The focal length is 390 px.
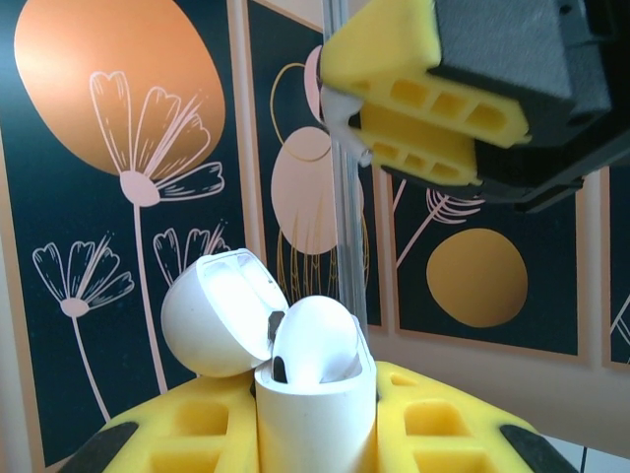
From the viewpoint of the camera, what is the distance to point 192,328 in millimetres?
67

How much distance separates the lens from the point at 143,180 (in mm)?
501

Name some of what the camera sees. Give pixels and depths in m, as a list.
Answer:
- open white case [315,425]: 0.059 m

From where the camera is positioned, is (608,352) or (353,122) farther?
(608,352)

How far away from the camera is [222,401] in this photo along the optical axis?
68mm

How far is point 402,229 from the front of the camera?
30.62 inches

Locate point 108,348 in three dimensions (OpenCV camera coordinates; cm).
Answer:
(-24.6, 13.2, 46.6)

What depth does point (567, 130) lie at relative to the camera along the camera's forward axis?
10.8 cm

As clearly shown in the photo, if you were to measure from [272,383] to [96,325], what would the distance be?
0.472 metres

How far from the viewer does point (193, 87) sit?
55.9 cm

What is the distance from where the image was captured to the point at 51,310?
419mm

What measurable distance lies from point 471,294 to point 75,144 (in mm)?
652

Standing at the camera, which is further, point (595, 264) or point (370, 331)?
point (370, 331)

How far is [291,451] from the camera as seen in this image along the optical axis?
60mm

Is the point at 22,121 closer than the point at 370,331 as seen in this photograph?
Yes

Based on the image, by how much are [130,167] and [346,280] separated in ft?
1.637

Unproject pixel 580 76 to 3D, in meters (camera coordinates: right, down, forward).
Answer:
(0.070, -0.043, 0.101)

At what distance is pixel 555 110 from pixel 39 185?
0.473 metres
